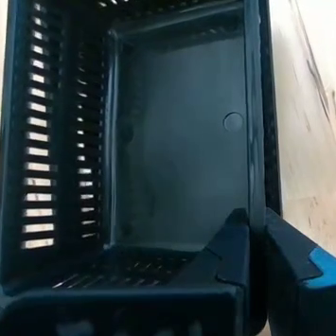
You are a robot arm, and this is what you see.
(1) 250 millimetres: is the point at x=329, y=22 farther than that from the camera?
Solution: No.
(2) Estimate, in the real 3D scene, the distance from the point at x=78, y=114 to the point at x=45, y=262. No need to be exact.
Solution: About 73 millimetres, straight-line.
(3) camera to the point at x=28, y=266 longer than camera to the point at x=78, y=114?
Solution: No.
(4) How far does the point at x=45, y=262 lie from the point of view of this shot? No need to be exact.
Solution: Somewhere near 147 millimetres.
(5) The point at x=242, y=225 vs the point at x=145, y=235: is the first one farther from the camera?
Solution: No.
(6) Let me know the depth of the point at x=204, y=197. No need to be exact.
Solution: 154 millimetres or so.
